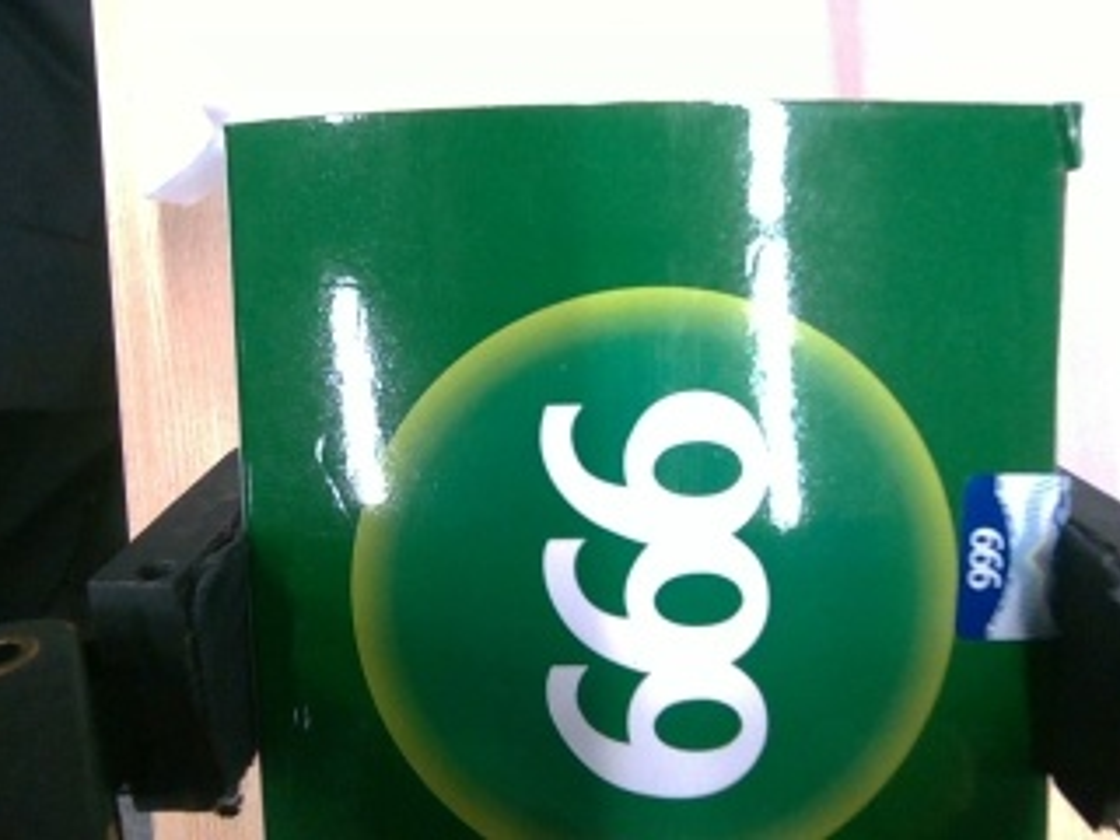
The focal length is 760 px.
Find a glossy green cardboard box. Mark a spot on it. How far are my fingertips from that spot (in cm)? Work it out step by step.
Where the fingertips would meet: pixel (615, 463), depth ≈ 11.2 cm
Glossy green cardboard box: pixel (645, 337), depth ≈ 6.6 cm
Ahead = object depth - fingertip depth = 6.6 - 11.2 = -4.6 cm
Right of the fingertips ≈ -0.1 cm
Down from the fingertips ≈ -1.4 cm
Total distance = √(ahead² + right² + down²) = √((-4.6)² + (-0.1)² + (-1.4)²) = 4.8 cm
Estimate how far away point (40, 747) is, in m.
0.052
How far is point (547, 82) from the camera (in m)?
0.247
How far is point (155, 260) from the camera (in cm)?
22.9
